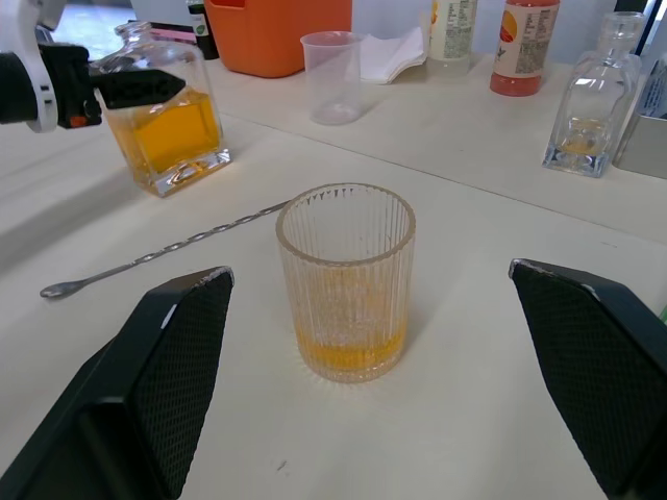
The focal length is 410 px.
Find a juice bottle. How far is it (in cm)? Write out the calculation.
Pixel: (528, 20)
Edge pixels: (500, 40), (547, 51)
Apparent size = √((547 - 500)² + (51 - 40)²) = 48 px
Real size ≈ 5.8 cm
Distance = focal length × real size / apparent size = 410 × 5.8 / 48 = 49.5 cm
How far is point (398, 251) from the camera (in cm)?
17.5
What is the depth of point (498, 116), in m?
0.489
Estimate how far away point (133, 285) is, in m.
0.298
